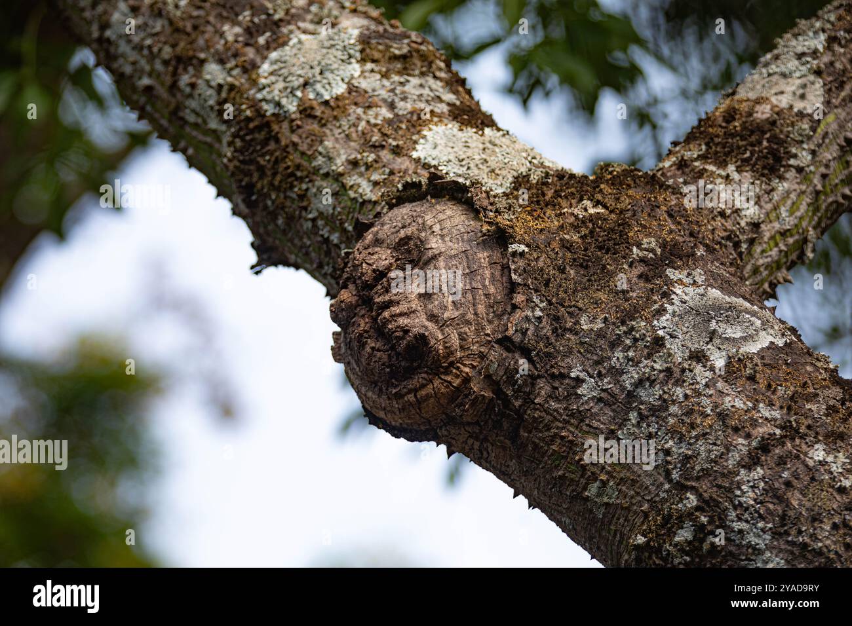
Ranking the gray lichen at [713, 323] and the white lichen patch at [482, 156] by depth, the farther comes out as the white lichen patch.
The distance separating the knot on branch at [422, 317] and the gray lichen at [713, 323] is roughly 144 millimeters.
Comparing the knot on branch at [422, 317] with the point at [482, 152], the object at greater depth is the point at [482, 152].
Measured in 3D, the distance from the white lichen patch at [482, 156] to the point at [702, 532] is 245 millimeters.
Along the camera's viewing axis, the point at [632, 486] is 526 millimeters out.
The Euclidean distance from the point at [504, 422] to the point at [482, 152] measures 168 millimeters.
